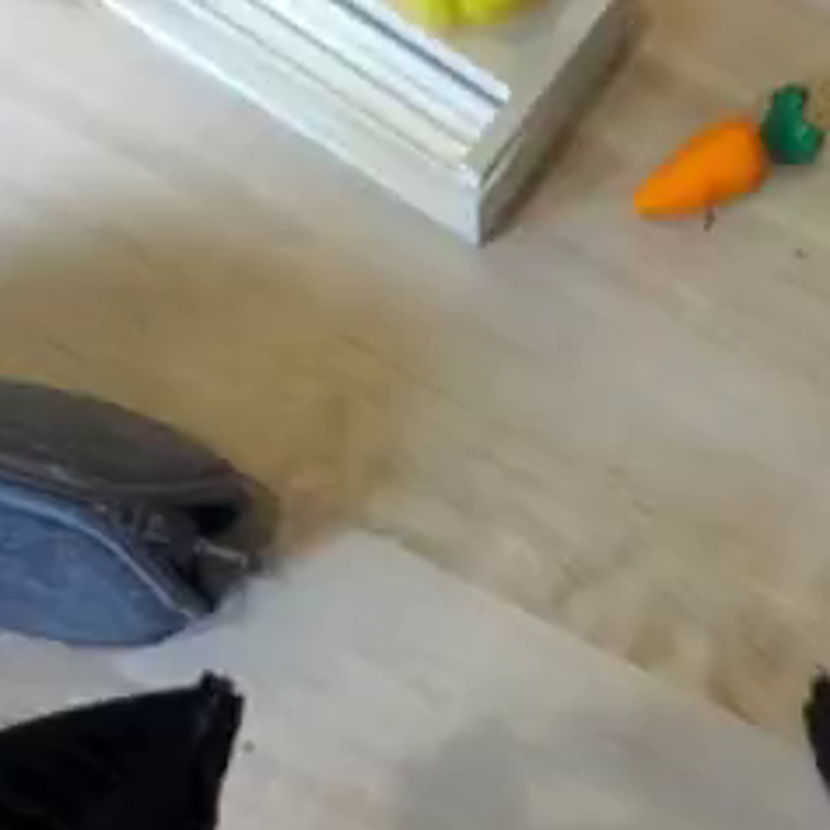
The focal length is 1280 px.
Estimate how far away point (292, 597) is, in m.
0.50
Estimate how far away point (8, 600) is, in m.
0.45
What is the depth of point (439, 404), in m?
0.51
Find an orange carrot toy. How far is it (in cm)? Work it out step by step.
Position in the image: (740, 148)
Edge pixels: (634, 206), (810, 119)
Apparent size = √((810 - 634)² + (206 - 119)²) = 196 px
Real size ≈ 7.5 cm
Depth = focal length × real size / apparent size = 1280 × 7.5 / 196 = 49.0 cm
